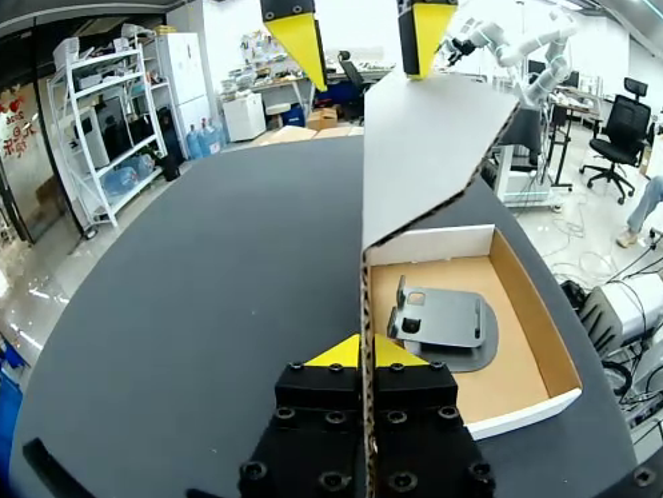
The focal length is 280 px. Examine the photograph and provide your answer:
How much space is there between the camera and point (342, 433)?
0.217ft

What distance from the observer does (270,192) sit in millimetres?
470

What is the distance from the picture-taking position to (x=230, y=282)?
1.003ft

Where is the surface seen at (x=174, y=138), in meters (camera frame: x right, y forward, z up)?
(-2.256, 3.294, 1.494)

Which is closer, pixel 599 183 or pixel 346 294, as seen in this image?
pixel 346 294

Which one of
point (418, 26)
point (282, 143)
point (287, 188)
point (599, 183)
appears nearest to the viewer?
point (418, 26)

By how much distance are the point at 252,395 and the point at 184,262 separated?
0.226 m

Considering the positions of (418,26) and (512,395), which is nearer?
(418,26)

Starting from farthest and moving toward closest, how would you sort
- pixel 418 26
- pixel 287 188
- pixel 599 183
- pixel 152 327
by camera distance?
1. pixel 599 183
2. pixel 287 188
3. pixel 152 327
4. pixel 418 26

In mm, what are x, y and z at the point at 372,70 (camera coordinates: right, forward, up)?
(555, 3625, 2709)

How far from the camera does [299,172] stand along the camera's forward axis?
52.2 centimetres

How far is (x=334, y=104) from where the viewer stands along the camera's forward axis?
390.3 cm

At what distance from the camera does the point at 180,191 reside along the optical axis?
561mm

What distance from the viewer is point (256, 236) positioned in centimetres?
37.0

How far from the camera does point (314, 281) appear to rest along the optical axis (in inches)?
11.41

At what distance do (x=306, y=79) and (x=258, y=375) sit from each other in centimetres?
451.6

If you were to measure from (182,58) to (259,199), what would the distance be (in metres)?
4.244

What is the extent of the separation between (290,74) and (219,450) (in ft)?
16.094

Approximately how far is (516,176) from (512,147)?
0.314 m

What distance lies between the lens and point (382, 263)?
0.289m

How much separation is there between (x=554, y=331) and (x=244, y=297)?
281mm

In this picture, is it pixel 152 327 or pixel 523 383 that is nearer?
pixel 523 383

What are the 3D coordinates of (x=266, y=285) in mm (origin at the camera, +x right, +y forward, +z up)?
(-71, 296, -39)
